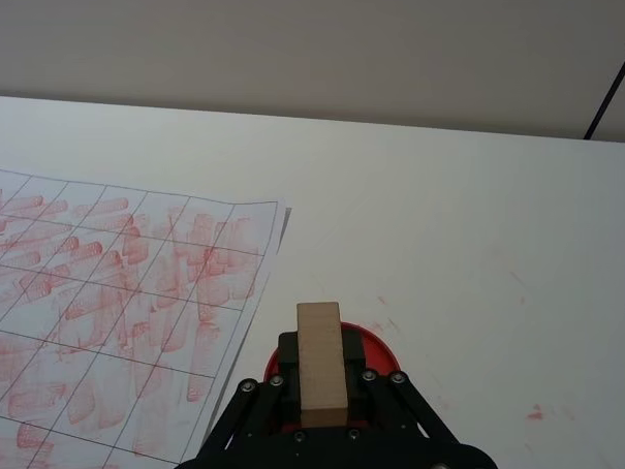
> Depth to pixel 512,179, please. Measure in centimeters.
Approx. 27.1 centimeters.
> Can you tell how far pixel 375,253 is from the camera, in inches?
Approx. 9.6 inches.
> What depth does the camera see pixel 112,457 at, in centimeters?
Approx. 17.7 centimeters.
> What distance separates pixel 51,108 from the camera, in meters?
Approx. 0.357 meters.
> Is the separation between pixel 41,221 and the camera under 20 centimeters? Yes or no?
No.
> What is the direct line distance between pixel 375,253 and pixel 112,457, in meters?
Approx. 0.167 meters.
